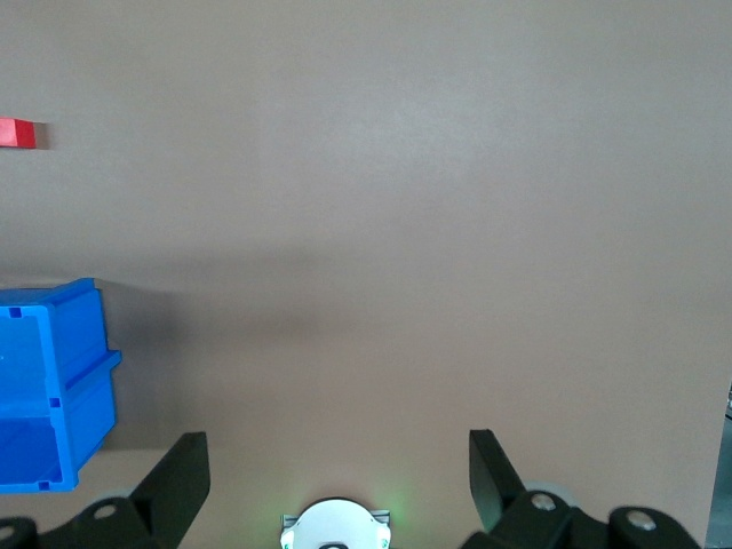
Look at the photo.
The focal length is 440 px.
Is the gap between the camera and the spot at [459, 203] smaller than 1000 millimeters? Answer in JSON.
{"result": true}
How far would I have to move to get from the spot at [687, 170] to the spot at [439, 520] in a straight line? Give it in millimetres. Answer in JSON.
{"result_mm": 698}
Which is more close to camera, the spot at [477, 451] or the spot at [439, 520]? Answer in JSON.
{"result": "spot at [477, 451]"}
